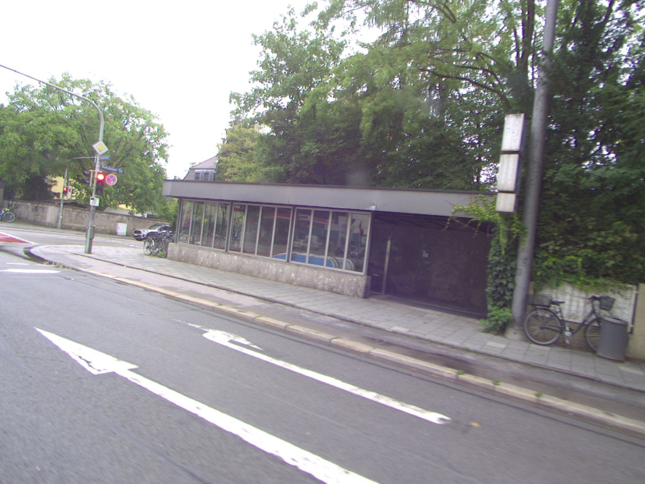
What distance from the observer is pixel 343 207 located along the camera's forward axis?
11.2m

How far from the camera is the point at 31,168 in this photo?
1217 inches

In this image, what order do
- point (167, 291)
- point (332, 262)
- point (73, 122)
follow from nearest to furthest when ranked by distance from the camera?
point (167, 291), point (332, 262), point (73, 122)

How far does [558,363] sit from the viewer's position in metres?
6.66

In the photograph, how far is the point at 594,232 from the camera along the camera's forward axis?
7.99 metres

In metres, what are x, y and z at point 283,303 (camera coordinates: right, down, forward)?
(-0.92, 1.40, 9.43)

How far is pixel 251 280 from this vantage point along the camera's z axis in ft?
41.6

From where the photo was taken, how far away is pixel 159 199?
3803cm

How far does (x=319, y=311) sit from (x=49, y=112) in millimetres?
32281

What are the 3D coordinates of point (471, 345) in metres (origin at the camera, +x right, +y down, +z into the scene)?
(2.79, 1.87, 7.33)

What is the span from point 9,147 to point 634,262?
36310mm

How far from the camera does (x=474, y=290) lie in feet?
43.9

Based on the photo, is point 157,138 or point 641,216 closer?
point 641,216

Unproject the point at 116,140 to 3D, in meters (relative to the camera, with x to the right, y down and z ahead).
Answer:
(-16.54, -7.80, 32.55)

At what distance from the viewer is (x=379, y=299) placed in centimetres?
1151

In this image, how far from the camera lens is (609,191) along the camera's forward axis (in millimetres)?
7791

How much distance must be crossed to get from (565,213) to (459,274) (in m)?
5.68

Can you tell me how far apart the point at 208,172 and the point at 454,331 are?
5498 centimetres

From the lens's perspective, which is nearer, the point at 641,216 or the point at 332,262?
the point at 641,216

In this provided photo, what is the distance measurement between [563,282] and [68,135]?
3305 cm

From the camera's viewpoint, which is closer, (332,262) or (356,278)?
(356,278)

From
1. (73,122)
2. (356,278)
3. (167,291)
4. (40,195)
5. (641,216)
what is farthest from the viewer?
(40,195)

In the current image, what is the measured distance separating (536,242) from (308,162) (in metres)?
8.92
